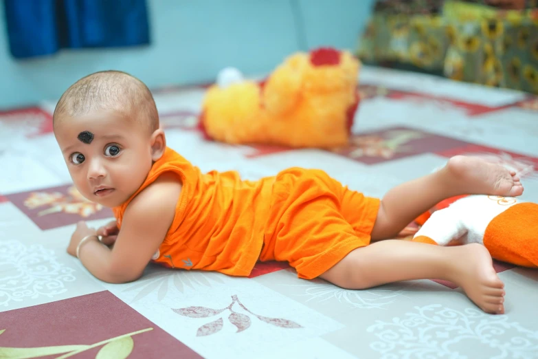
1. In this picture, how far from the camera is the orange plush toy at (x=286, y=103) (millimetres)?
1811 millimetres
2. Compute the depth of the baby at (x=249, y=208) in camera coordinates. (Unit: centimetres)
122.6 centimetres
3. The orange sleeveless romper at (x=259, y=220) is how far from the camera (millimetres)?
1221 millimetres
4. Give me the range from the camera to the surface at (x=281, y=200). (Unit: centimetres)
123.1 centimetres
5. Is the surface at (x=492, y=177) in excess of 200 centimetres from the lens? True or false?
false
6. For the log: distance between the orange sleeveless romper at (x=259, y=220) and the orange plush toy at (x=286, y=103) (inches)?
24.7 inches
